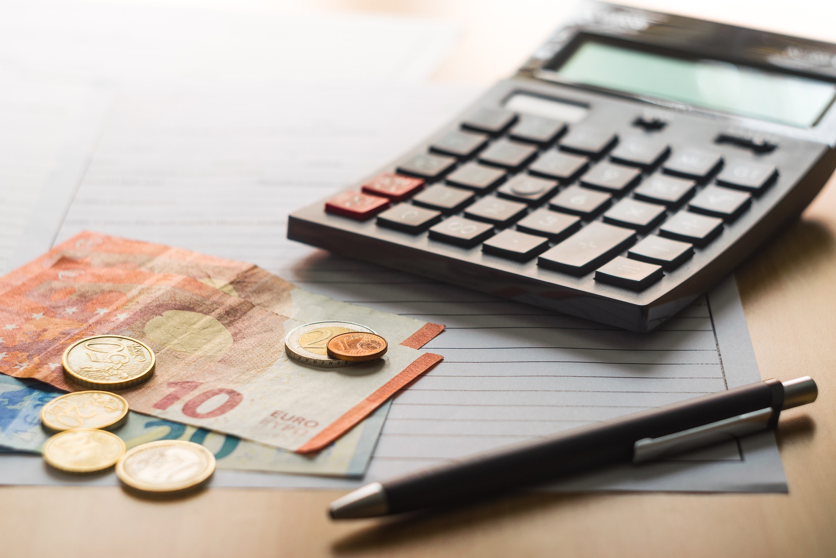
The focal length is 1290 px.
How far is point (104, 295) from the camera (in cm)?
38.7
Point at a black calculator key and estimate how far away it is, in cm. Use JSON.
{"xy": [587, 248], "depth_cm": 38.6}
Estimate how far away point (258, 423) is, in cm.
33.1
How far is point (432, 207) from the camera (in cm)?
41.6
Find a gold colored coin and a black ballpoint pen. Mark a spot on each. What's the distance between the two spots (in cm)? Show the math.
Gold colored coin: at (166, 466), depth ≈ 31.7 cm
Black ballpoint pen: at (584, 449), depth ≈ 31.5 cm
Offset across the image ≈ 10.3 cm
Depth offset = 31.7 − 31.5 = 0.2 cm
Total distance = √(offset across the image² + depth offset²) = √(10.3² + 0.2²) = 10.3 cm
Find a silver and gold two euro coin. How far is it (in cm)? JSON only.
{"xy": [318, 342], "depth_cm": 36.6}
